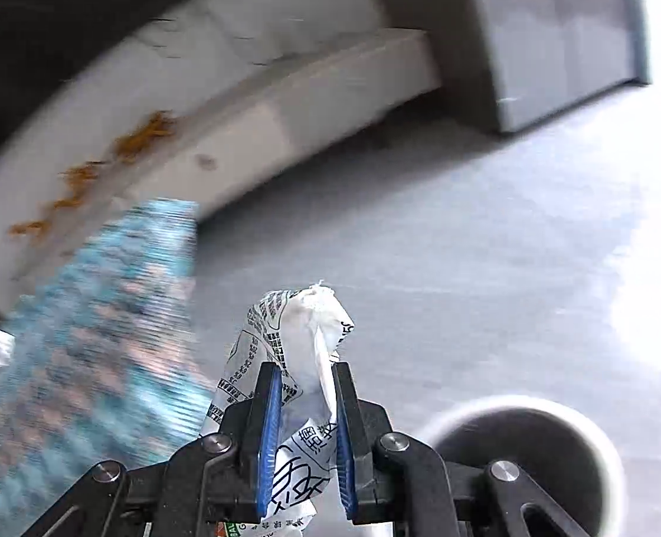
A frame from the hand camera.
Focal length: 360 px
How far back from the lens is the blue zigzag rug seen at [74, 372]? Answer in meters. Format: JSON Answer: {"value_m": 0.289}
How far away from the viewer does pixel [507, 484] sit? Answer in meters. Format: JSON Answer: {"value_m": 0.060}
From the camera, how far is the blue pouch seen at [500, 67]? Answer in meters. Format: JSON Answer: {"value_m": null}
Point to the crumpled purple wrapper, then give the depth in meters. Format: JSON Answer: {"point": null, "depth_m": null}
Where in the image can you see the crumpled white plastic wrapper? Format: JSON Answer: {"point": [292, 378]}
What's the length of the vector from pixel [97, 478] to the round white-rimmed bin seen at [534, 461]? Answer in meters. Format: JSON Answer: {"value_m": 0.463}
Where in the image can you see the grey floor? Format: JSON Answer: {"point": [457, 236]}
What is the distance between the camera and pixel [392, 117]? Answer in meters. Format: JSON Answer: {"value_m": 1.333}
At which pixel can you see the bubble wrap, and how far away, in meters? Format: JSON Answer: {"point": null, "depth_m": null}
